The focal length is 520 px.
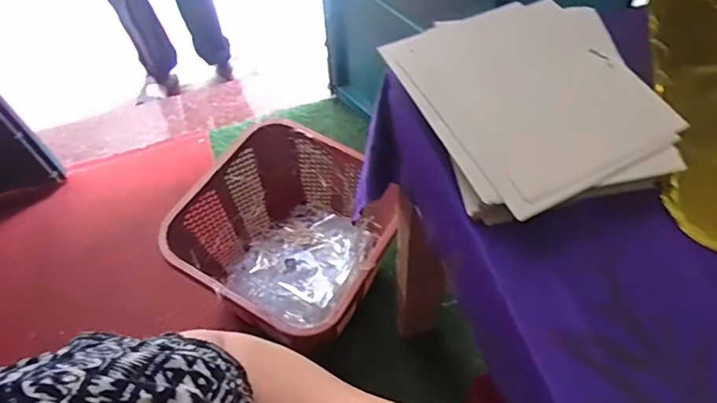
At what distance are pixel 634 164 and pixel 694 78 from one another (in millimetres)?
175

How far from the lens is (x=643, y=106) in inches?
18.04

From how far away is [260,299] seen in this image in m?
1.138

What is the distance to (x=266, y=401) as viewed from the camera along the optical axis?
37.4 cm

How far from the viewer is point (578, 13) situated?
0.527 metres

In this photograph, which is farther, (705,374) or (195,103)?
(195,103)

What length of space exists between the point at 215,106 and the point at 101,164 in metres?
0.401

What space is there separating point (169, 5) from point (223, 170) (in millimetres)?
980

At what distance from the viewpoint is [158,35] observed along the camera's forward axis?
178.0 cm

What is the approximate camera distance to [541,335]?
1.304ft

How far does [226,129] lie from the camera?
5.551 feet

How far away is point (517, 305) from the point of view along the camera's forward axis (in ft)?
1.338

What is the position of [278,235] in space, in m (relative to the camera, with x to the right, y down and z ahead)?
(-0.200, 0.086, 1.297)

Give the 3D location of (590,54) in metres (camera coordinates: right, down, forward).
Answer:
(0.224, -0.142, 0.500)

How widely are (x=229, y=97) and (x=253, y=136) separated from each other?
2.177ft

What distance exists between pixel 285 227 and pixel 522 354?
96.7 centimetres

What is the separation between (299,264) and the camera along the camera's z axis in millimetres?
1194

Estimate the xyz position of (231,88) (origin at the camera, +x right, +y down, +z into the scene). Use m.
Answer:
(-0.424, -0.377, 1.728)

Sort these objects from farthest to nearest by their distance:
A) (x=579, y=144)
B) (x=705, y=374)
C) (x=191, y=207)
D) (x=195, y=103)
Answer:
(x=195, y=103) → (x=191, y=207) → (x=579, y=144) → (x=705, y=374)

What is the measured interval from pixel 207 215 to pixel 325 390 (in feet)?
2.704

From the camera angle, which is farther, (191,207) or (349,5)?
(349,5)

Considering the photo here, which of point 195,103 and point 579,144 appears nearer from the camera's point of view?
point 579,144

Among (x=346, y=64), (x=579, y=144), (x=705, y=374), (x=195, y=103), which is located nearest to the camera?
(x=705, y=374)
